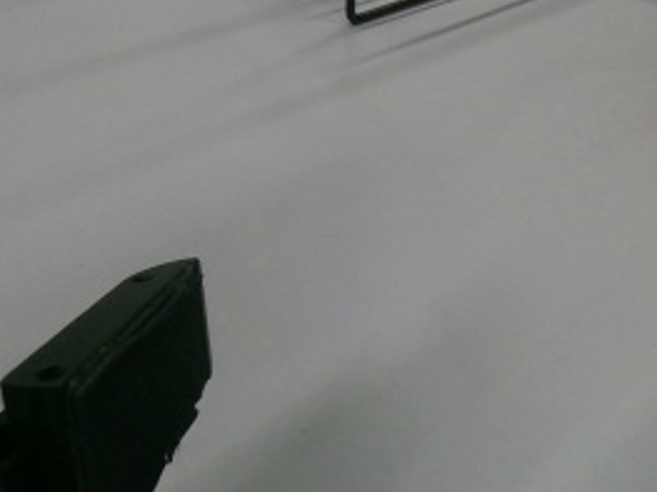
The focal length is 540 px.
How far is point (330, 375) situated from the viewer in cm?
14.6

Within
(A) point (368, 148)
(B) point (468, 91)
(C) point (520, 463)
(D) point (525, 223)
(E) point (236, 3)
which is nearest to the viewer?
(C) point (520, 463)

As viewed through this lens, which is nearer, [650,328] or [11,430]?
[11,430]

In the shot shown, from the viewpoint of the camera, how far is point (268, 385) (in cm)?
14.5

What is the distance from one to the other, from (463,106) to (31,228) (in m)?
0.160

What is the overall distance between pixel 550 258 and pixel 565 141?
0.061 m

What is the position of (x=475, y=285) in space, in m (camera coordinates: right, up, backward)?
(0.046, -0.012, -0.164)

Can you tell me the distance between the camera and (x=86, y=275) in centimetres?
16.6

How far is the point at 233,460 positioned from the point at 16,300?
7.9cm

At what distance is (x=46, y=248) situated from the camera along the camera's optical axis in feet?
0.563

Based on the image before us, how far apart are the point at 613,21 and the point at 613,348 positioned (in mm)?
194

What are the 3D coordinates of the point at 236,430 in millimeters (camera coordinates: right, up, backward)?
(-23, -46, -138)

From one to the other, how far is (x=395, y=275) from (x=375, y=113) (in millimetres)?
77

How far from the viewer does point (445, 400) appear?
0.142 m

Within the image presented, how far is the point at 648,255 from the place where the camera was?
17.1 cm

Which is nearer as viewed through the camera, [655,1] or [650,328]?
[650,328]

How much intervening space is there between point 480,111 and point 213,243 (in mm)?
119

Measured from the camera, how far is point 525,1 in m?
0.271

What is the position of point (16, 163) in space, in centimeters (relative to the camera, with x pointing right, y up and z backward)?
(-10.4, 2.8, -19.3)

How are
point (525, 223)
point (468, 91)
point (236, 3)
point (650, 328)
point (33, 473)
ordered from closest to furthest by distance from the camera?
point (33, 473), point (650, 328), point (525, 223), point (468, 91), point (236, 3)

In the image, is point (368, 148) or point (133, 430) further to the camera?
point (368, 148)

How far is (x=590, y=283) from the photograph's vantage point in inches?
6.49

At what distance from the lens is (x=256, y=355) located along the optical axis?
0.493 feet
